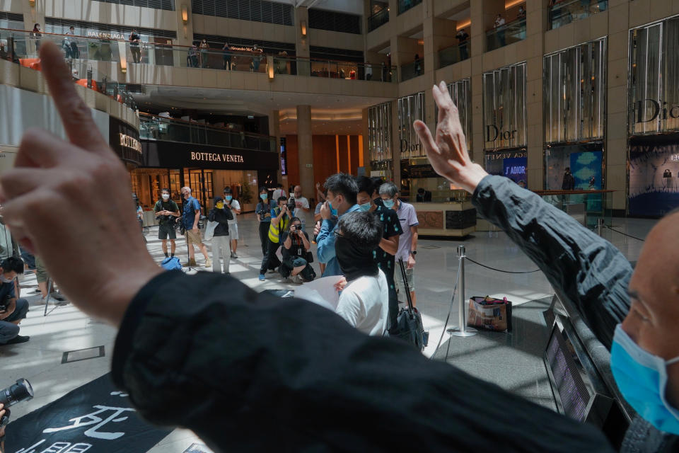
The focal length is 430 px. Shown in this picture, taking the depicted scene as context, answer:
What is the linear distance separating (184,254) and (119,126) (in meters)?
4.21

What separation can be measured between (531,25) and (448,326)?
16.6 m

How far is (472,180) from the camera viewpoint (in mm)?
1275

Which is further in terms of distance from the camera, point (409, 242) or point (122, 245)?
point (409, 242)

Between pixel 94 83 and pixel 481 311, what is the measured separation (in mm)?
10769

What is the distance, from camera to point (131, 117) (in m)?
14.2

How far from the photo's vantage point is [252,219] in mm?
21656

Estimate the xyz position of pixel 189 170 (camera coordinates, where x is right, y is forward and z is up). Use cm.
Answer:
(-806, 2330, 298)

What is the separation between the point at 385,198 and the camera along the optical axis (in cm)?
625

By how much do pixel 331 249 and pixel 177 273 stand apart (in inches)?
145

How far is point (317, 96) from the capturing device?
23.7 metres

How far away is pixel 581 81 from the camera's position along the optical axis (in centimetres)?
1592

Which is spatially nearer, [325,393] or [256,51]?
[325,393]

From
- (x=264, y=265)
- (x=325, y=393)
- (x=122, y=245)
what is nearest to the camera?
(x=325, y=393)

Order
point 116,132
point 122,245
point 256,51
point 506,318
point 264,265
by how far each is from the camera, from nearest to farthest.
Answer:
point 122,245 < point 506,318 < point 264,265 < point 116,132 < point 256,51

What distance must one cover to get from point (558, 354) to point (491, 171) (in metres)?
17.1

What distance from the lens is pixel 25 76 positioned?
7930 millimetres

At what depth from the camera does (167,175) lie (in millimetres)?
22266

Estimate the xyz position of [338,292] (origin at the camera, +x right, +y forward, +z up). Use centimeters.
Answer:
(-1, 276, -42)

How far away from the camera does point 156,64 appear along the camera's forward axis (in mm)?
19422

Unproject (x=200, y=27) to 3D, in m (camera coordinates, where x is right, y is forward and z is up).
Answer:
(-7.68, 24.00, 10.96)

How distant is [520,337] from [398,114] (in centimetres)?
2119

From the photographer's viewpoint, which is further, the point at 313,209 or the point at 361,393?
the point at 313,209
